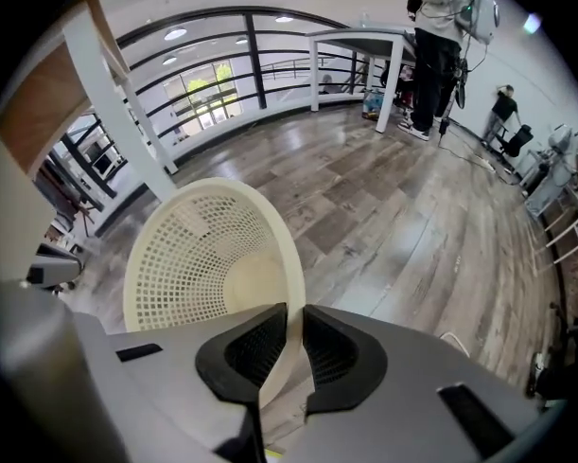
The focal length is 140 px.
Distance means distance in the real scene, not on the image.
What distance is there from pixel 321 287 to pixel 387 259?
21.8 centimetres

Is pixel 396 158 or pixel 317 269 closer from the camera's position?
pixel 317 269

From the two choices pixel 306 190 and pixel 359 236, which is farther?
pixel 306 190

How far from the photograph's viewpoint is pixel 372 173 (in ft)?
1.885

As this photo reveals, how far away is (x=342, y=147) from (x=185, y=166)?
1018 mm

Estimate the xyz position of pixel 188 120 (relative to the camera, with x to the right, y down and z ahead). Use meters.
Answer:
(-0.735, -0.808, 0.760)

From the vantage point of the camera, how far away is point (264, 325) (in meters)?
0.076

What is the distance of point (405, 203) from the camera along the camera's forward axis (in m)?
0.471

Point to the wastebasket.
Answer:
[211, 256]

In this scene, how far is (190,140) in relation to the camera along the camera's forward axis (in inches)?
33.34

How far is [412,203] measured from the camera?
0.468 meters

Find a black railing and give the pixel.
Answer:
(254, 62)

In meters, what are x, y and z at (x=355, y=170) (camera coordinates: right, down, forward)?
(0.304, -0.281, 0.590)

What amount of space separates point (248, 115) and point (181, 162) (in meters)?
0.660

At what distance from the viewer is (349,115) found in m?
1.083

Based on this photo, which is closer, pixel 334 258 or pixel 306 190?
pixel 334 258

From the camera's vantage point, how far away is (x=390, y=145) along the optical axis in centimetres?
72.8

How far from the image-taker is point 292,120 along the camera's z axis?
40.16 inches

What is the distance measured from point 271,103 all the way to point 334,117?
634 millimetres
